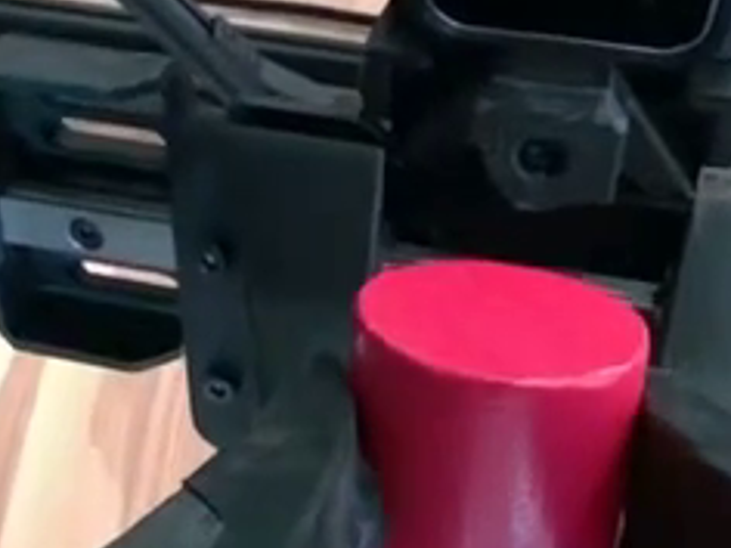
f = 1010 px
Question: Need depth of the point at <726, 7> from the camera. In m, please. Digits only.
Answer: 0.136

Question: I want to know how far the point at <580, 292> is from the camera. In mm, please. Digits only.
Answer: 103

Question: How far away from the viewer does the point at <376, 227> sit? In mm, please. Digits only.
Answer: 138

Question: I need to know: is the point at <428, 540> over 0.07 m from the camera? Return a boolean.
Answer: true

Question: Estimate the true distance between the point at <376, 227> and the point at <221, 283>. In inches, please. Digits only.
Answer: 0.9

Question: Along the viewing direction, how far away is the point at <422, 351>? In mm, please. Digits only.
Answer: 90

